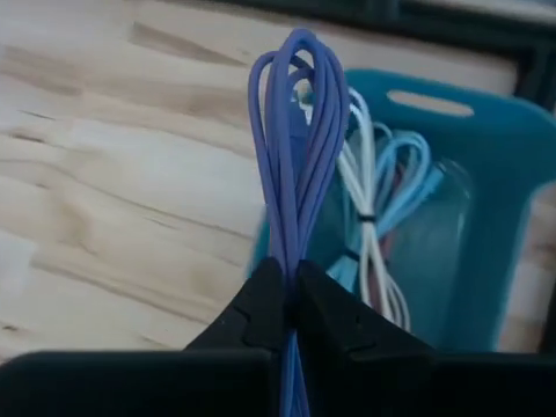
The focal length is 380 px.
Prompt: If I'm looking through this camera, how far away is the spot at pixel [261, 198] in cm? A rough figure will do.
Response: 28

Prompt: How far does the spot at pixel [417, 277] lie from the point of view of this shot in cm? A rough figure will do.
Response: 27

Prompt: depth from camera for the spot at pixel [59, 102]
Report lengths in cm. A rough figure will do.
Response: 30

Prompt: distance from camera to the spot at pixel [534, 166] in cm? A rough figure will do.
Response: 22

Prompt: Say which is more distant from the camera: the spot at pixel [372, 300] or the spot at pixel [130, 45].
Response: spot at pixel [130, 45]

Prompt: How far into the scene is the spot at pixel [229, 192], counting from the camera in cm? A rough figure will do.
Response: 28

